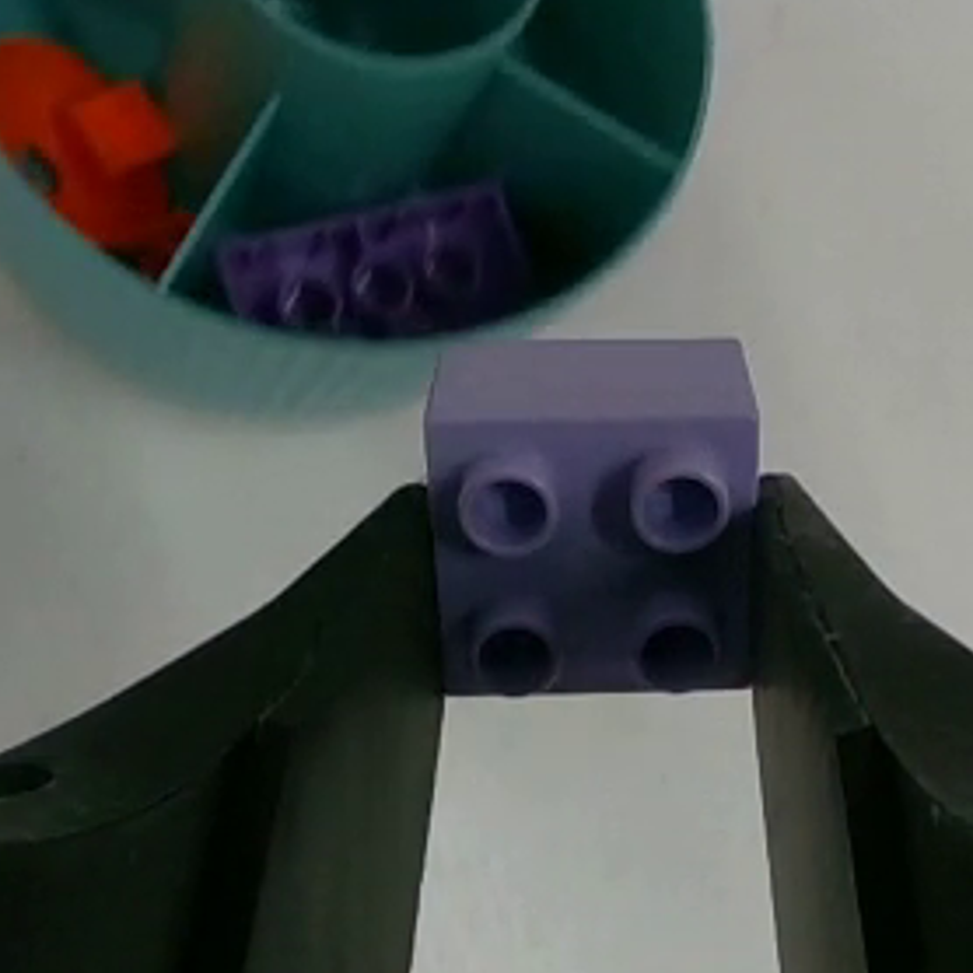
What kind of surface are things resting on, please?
A plain, whitish surface
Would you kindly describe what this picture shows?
A dark two-fingered gripper holds a purple toy brick near a round teal container with compartments, which has orange-red pieces and another purple brick inside, on a pale surface.
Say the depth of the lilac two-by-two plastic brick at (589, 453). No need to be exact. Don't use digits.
Thirteen centimetres
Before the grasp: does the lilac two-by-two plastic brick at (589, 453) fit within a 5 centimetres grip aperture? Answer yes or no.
Yes
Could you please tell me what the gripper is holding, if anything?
A purple toy brick with four studs
